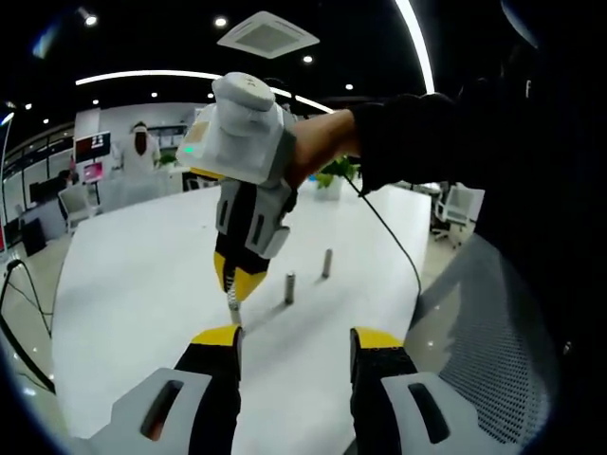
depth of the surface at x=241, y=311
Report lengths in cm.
approximately 28.3 centimetres
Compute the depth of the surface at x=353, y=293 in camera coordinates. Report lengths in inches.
approximately 13.5 inches
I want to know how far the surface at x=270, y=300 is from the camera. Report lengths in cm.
approximately 31.4 centimetres
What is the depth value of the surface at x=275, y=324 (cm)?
approximately 26.7 centimetres
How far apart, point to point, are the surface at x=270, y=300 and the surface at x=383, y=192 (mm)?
approximately 1395 millimetres
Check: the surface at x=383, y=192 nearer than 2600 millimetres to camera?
yep
